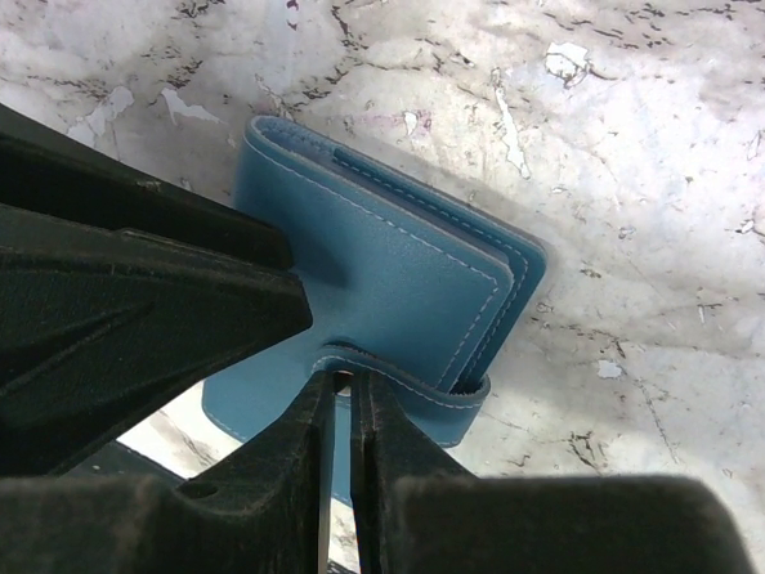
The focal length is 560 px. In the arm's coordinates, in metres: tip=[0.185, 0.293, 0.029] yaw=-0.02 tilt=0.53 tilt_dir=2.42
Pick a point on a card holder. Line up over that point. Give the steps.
Card holder: at (420, 273)
Going straight down, the gripper lands at: (378, 341)
Gap right in the picture ≈ 0.018 m
Gap up in the picture ≈ 0.034 m
Picture right, in the arm's axes = (cos(yaw), sin(yaw)) = (cos(-0.02), sin(-0.02)) = (1.000, -0.020)
Picture up, in the arm's axes = (-sin(yaw), cos(yaw)) = (0.020, 1.000)
Move = gap right × picture right + gap up × picture up = 0.018 × (1.000, -0.020) + 0.034 × (0.020, 1.000) = (0.019, 0.034) m
New position = tip + move = (0.185, 0.293) + (0.019, 0.034) = (0.204, 0.327) m
Length of the move = √(0.019² + 0.034²) = 0.039 m
Lined up before the move (within 0.02 m)? 0.039 ≥ 0.02, so no
